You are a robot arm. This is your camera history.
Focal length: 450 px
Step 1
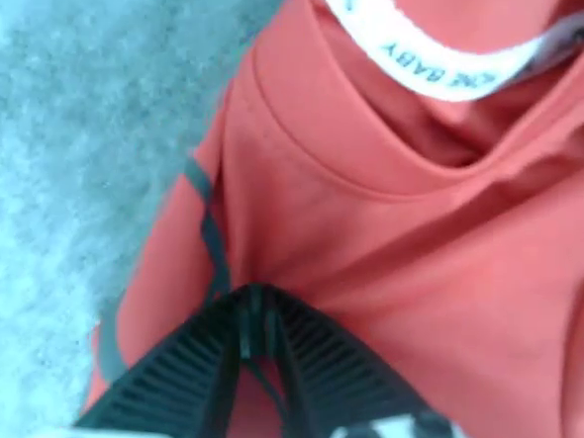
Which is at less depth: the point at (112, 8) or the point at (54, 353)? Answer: the point at (112, 8)
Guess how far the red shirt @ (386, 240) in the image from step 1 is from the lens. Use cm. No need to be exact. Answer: ~11 cm
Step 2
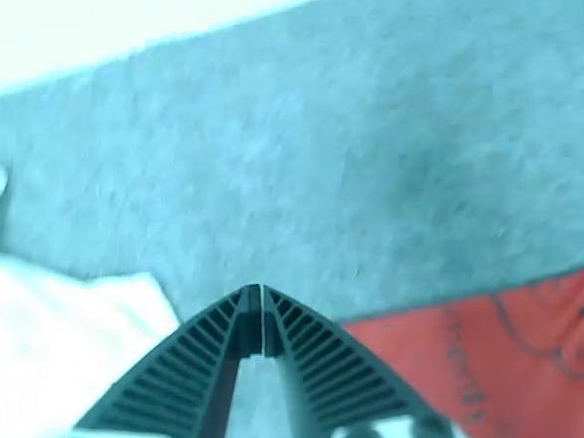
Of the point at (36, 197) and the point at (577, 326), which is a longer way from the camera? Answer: the point at (36, 197)
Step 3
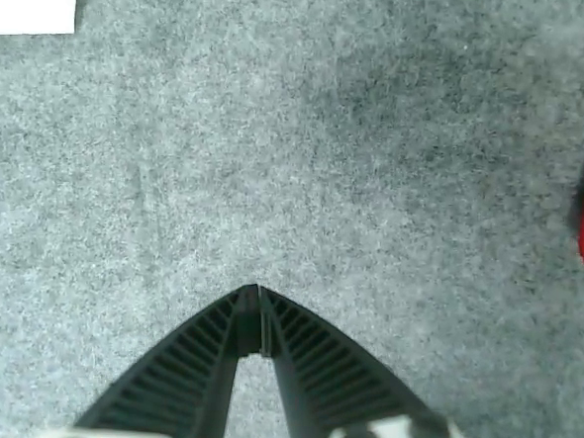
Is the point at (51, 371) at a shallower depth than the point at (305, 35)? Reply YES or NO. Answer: NO
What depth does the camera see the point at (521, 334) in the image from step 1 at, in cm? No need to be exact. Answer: ~11 cm
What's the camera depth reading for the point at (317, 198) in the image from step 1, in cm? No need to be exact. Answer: ~11 cm
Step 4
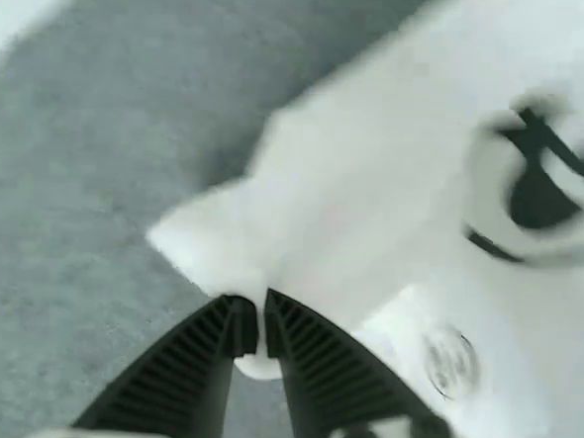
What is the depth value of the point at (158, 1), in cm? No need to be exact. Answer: ~24 cm
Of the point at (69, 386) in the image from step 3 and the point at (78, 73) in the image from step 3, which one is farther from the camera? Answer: the point at (69, 386) in the image from step 3
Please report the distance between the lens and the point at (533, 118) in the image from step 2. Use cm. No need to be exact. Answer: ~30 cm
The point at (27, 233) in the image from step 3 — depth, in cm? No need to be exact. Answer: ~21 cm
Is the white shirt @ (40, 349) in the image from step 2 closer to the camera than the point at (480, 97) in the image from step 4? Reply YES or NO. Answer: NO
